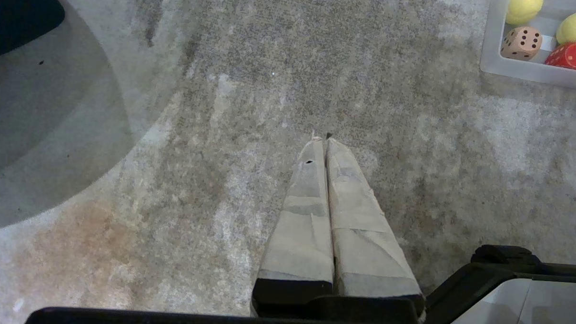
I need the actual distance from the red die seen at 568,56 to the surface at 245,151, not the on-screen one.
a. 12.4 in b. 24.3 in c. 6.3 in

b. 24.3 in

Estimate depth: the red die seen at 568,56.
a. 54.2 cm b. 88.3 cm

a. 54.2 cm

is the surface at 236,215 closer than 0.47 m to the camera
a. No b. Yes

a. No

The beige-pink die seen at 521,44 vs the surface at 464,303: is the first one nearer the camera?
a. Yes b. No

b. No

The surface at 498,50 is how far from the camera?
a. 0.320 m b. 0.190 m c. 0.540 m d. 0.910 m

c. 0.540 m

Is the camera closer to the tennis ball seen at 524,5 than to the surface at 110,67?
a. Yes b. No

a. Yes

